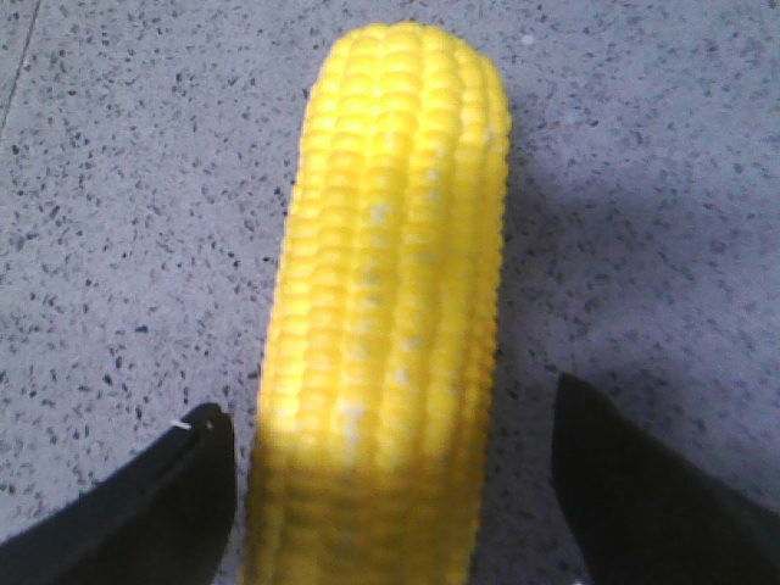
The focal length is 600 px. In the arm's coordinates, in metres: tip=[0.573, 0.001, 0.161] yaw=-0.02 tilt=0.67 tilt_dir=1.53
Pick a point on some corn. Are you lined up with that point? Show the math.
Corn: at (374, 399)
Spot straight below the gripper: (401, 443)
Offset right in the image ≈ -0.005 m
Offset up in the image ≈ 0.007 m
Image right, in the arm's axes = (cos(yaw), sin(yaw)) = (cos(-0.02), sin(-0.02)) = (1.000, -0.020)
Image up, in the arm's axes = (-sin(yaw), cos(yaw)) = (0.020, 1.000)
Move = offset right × image right + offset up × image up = -0.005 × (1.000, -0.020) + 0.007 × (0.020, 1.000) = (-0.005, 0.007) m
Goal = tip + move = (0.573, 0.001) + (-0.005, 0.007) = (0.568, 0.008) m
Distance to move = √((-0.005)² + 0.007²) = 0.009 m
Lined up (within 0.02 m)? 0.009 < 0.02, so yes
